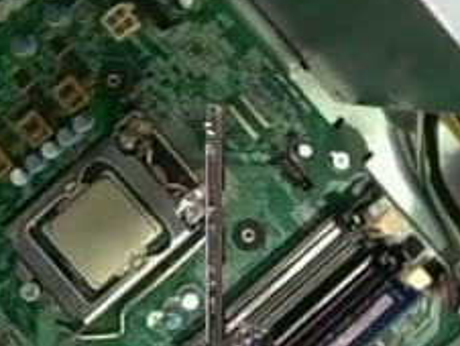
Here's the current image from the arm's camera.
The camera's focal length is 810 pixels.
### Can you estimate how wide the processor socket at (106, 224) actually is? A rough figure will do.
2 in

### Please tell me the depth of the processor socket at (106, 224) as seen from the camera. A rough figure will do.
11 in

